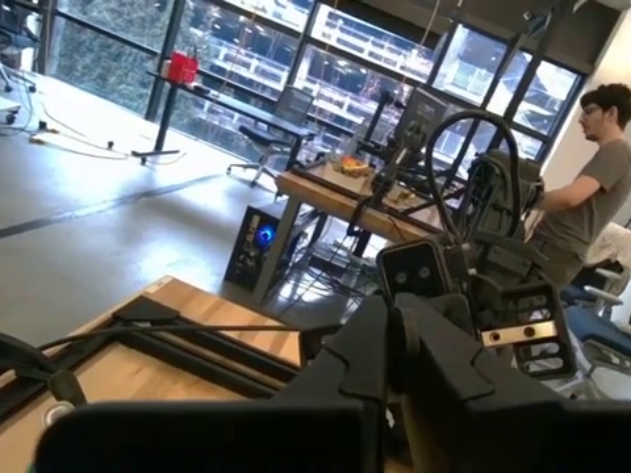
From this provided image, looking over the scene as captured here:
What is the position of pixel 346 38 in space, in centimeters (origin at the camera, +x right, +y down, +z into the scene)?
(31.2, -196.1, 421.2)

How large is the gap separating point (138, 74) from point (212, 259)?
9.458ft

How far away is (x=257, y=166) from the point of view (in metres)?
4.60

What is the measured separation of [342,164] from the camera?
206.0 centimetres

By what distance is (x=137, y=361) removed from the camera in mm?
511

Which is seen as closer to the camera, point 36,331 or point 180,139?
point 36,331

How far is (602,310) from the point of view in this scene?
252.3 centimetres

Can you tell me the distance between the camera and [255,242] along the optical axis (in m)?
2.45

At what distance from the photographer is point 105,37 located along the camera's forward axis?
15.134 ft

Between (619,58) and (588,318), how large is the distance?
2.83 meters

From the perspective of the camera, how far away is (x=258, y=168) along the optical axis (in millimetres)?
4571

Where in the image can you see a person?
(592, 178)

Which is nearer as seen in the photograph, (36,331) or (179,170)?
(36,331)

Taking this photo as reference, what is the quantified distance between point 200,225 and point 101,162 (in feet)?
3.77

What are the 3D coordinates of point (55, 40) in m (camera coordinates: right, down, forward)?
(-2.714, -2.067, 4.725)

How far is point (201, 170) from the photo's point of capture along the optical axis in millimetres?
4487

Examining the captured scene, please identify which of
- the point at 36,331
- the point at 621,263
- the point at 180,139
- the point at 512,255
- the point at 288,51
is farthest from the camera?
the point at 180,139

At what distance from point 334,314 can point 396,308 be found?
2.36 metres
